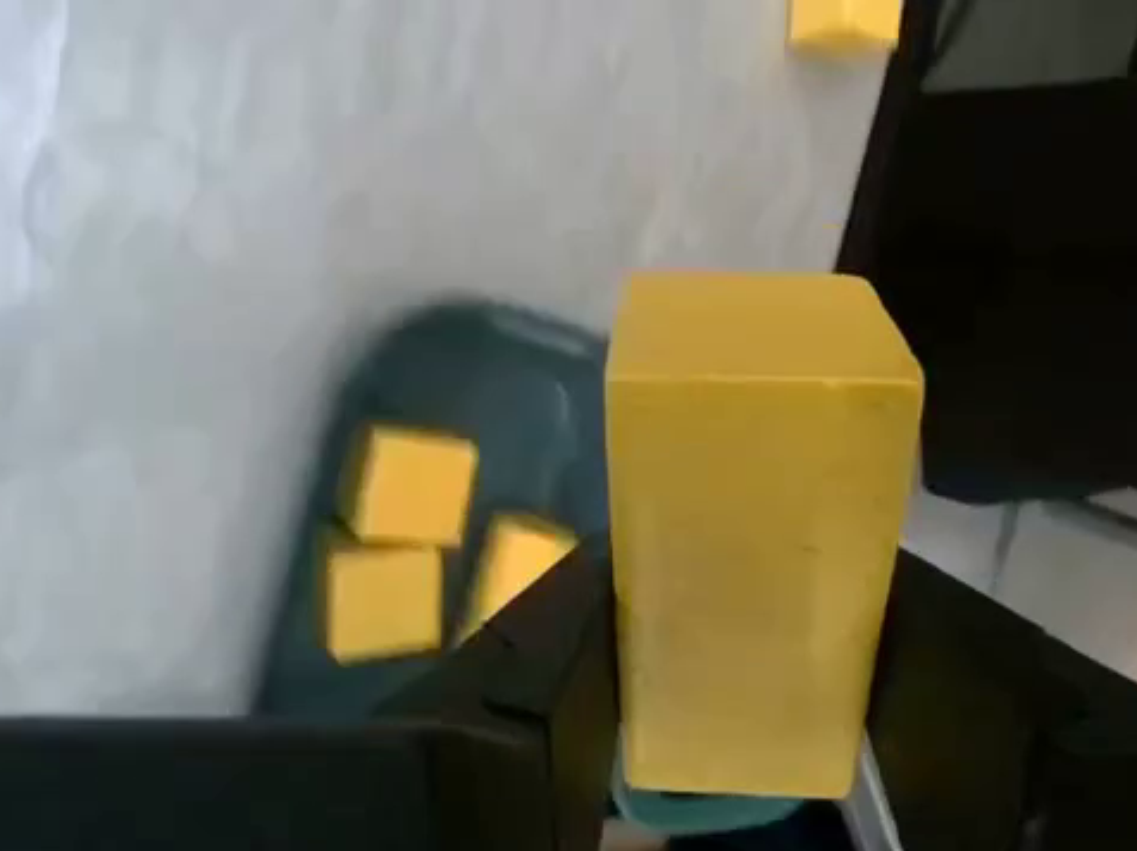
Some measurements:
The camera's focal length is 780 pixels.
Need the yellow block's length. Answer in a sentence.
I make the yellow block about 7 cm.

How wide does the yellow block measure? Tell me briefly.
3 cm or so.

